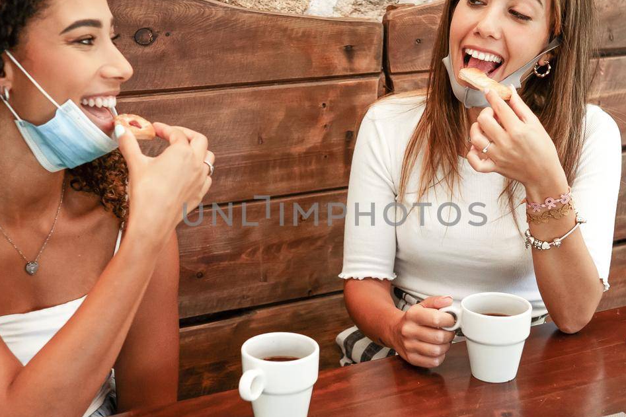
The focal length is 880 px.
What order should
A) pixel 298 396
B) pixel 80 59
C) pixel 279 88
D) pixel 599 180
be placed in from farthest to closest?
pixel 279 88 > pixel 599 180 > pixel 80 59 > pixel 298 396

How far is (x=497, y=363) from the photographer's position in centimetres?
130

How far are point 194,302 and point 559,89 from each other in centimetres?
98

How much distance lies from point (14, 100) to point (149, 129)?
0.21 meters

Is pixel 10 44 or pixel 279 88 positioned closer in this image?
pixel 10 44

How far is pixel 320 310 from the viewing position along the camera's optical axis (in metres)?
2.29

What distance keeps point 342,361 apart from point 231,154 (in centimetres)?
56

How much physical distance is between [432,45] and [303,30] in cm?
37

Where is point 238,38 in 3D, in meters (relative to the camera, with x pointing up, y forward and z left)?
(0.39, 2.03, 0.17)

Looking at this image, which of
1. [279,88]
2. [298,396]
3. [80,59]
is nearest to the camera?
[298,396]

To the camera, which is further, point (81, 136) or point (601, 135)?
point (601, 135)

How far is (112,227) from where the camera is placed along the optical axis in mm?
1610

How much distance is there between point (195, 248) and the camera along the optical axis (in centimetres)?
210

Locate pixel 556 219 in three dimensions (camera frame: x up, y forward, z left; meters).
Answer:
(-0.02, 1.52, -0.43)

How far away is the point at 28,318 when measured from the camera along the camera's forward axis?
56.5 inches

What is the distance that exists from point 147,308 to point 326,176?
29.9 inches

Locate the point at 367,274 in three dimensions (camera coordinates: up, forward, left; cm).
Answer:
(-13, 178, -11)

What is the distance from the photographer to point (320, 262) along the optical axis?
227 centimetres

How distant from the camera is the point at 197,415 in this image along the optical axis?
4.03ft

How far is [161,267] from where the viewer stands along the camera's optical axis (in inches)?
62.9

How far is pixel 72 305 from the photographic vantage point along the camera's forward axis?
1.49 metres

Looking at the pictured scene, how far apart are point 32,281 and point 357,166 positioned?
0.70 metres

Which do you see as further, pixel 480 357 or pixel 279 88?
pixel 279 88
